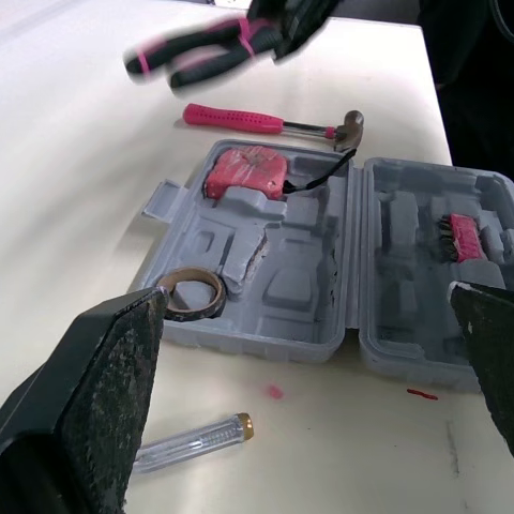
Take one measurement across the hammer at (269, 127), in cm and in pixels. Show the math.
True size ≈ 17.1 cm
Endpoints: (190, 124), (362, 131)
Size in pixels = √((362 - 190)² + (131 - 124)²) = 172 px
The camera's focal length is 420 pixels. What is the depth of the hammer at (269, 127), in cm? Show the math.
Depth = focal length · true size / size in pixels = 420 · 17.1 / 172 = 41.8 cm
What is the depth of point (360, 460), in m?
0.199
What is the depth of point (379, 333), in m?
0.242
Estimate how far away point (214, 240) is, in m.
0.292
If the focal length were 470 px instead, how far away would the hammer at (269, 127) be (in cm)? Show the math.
Depth = focal length · true size / size in pixels = 470 · 17.1 / 172 = 46.7 cm
